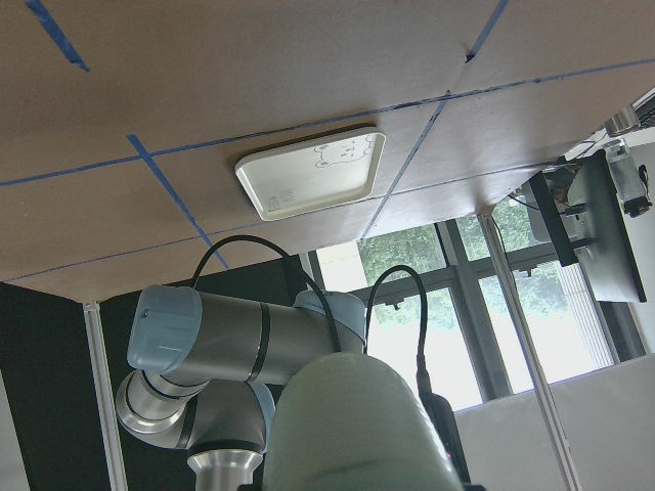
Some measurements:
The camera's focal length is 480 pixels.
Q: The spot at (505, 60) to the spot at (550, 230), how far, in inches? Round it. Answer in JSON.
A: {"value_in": 29}
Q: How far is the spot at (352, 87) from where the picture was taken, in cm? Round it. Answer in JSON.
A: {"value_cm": 55}
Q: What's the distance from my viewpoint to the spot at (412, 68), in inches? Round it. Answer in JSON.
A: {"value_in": 21}
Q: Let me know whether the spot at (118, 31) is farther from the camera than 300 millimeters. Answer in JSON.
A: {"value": true}
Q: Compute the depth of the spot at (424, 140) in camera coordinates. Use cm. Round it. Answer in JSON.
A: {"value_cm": 77}
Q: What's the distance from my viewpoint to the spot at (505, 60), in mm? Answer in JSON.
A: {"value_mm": 582}
